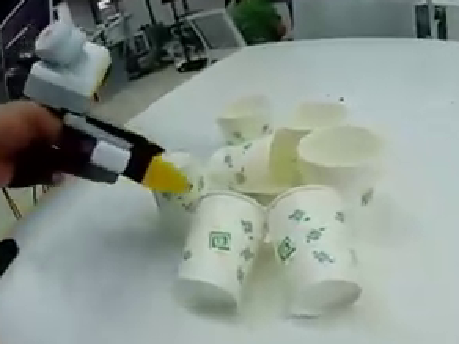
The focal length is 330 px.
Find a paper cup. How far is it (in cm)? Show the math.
Pixel: (228, 226)
Edge pixels: (185, 240), (252, 263)
Span in the image = sqrt((252 - 185)^2 + (263 - 240)^2) = 71 px
Real span: about 5.7 cm
Depth = focal length * real span / span in the image = 330 * 5.7 / 71 = 26.5 cm
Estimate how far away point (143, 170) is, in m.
0.279
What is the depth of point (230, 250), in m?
0.253
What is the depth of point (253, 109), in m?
0.390
